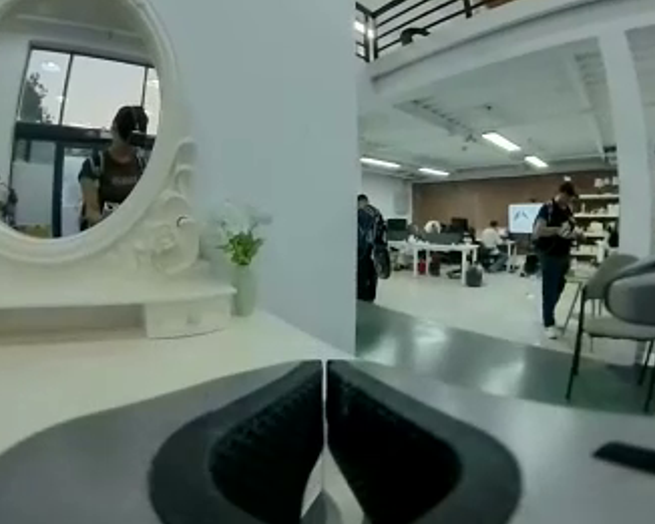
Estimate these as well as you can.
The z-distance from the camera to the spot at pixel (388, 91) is 301 cm.
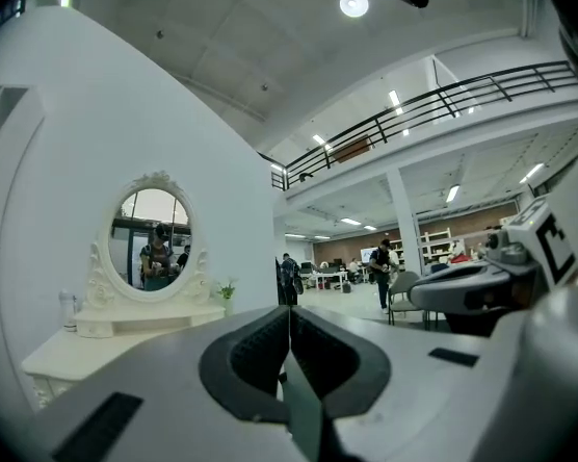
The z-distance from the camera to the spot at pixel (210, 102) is 388 cm.
